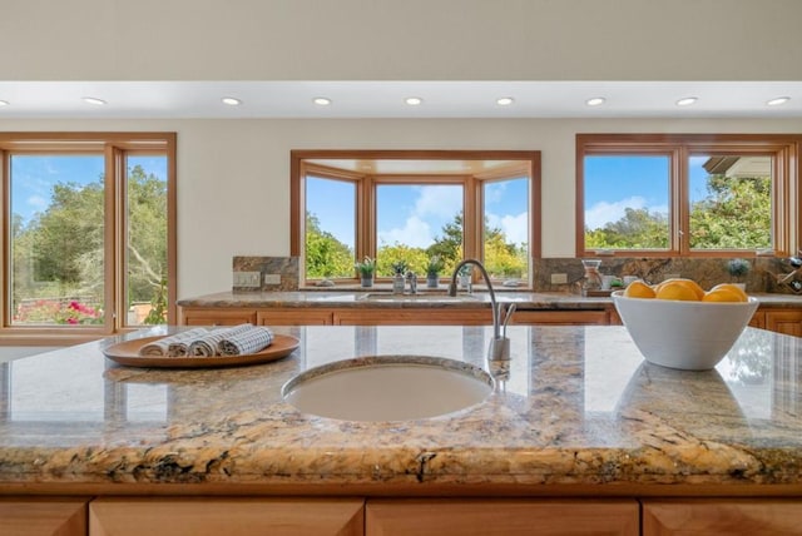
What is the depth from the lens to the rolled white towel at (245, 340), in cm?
96.7
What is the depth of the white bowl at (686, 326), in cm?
81.0
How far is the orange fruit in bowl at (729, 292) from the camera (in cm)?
79.2
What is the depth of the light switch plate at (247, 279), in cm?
304.5
